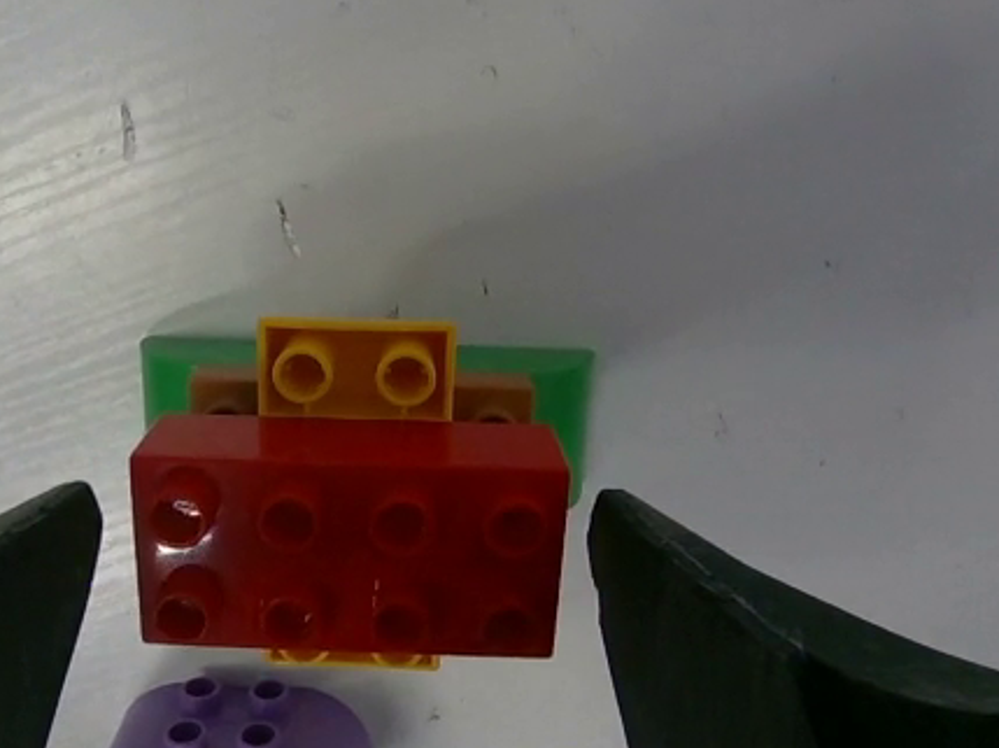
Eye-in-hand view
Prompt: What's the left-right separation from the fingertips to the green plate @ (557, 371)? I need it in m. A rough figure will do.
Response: Right by 0.04 m.

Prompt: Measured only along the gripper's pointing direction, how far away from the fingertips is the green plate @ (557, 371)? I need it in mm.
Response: About 43 mm.

